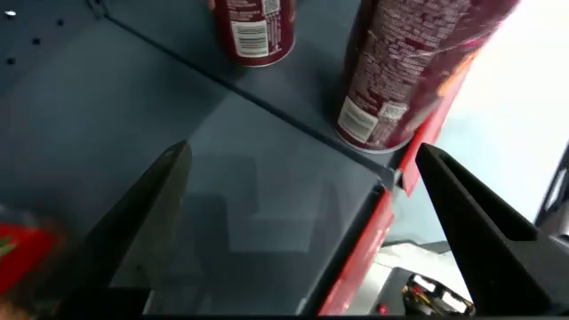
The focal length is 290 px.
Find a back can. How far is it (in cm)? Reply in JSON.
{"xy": [253, 32], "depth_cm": 21.7}
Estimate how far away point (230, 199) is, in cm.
20.7
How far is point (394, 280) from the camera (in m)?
0.865
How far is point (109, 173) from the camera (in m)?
0.213
